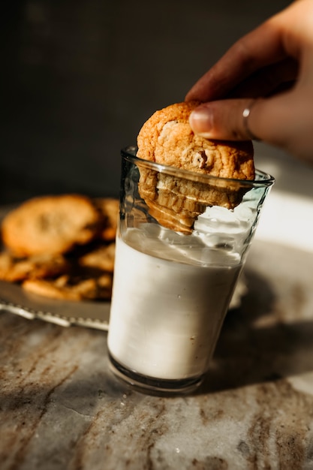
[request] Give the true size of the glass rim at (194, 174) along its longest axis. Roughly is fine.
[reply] approximately 8 cm
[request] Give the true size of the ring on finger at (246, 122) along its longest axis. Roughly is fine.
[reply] approximately 2 cm
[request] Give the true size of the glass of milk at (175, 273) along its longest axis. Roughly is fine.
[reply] approximately 13 cm
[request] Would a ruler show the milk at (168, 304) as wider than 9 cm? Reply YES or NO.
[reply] NO
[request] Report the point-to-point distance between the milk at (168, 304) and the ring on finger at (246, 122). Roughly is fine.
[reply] approximately 12 cm
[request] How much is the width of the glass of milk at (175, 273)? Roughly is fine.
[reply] approximately 7 cm
